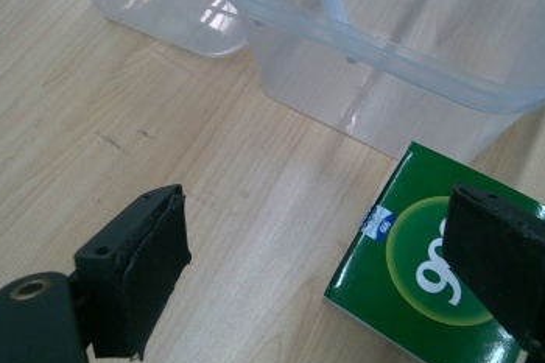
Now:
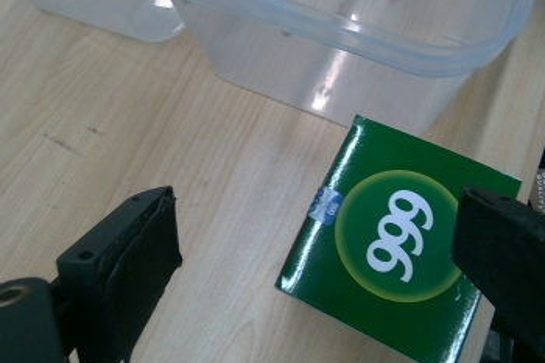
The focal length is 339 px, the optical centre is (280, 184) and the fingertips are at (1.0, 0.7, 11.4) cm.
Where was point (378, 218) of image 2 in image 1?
[429, 240]
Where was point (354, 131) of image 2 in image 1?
[408, 155]
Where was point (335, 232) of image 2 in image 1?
[386, 250]
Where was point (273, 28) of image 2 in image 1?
[328, 49]
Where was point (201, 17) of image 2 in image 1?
[261, 36]
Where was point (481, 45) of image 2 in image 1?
[540, 88]
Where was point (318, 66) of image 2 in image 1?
[366, 91]
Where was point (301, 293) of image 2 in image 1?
[349, 305]
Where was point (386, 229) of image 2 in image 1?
[437, 252]
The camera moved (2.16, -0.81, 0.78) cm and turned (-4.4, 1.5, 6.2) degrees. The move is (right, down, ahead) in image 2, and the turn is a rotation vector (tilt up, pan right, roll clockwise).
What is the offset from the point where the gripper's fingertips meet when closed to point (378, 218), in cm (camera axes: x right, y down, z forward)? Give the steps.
Same point in image 1: (429, 240)
Lens distortion: small
With the camera's turn undone = (429, 240) rotated by (4.4, -1.5, -6.2) degrees = (421, 198)
Parallax in x = 421 - 378 = 43 px
Pixels from centre = 421 - 280 = 141 px
Depth = (focal length · move right - pixels from centre · move ahead) / parallax = (339 · 2.16 - 141 · 0.78) / 43 = (732.24 - 109.98) / 43 = 622.26 / 43 = 14.5 cm
Right of the camera = (x - centre x) · depth / focal length = (378 - 280) · 14.5 / 339 = 4.2 cm
Down from the camera = (y - centre y) · depth / focal length = (218 - 184) · 14.5 / 339 = 1.5 cm
Offset = (right, down, depth) - fingertips = (4.2, 1.5, 14.5) - (1.0, 0.7, 11.4) = (3.2, 0.8, 3.1) cm
Between the fingers? no
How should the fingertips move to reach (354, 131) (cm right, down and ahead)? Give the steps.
Same point in image 1: (408, 155)
Lens distortion: small
With the camera's turn undone = (408, 155) rotated by (4.4, -1.5, -6.2) degrees = (394, 116)
Parallax in x = 394 - 354 = 40 px
Pixels from centre = 394 - 280 = 114 px
Depth = (focal length · move right - pixels from centre · move ahead) / parallax = (339 · 2.16 - 114 · 0.78) / 40 = (732.24 - 88.92) / 40 = 643.32 / 40 = 16.1 cm
Right of the camera = (x - centre x) · depth / focal length = (354 - 280) · 16.1 / 339 = 3.5 cm
Down from the camera = (y - centre y) · depth / focal length = (131 - 184) · 16.1 / 339 = -2.5 cm
Offset = (right, down, depth) - fingertips = (3.5, -2.5, 16.1) - (1.0, 0.7, 11.4) = (2.5, -3.2, 4.7) cm
Between the fingers? no
